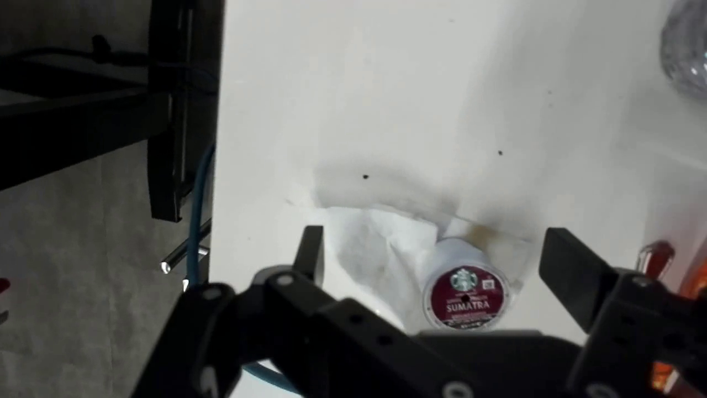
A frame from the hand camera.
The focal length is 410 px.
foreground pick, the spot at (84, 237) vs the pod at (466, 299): the pod at (466, 299)
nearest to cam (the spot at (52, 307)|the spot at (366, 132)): the spot at (366, 132)
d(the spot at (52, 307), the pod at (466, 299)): 168.0 cm
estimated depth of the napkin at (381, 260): 24.8 cm
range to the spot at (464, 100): 23.4 cm
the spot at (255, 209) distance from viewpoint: 26.8 cm
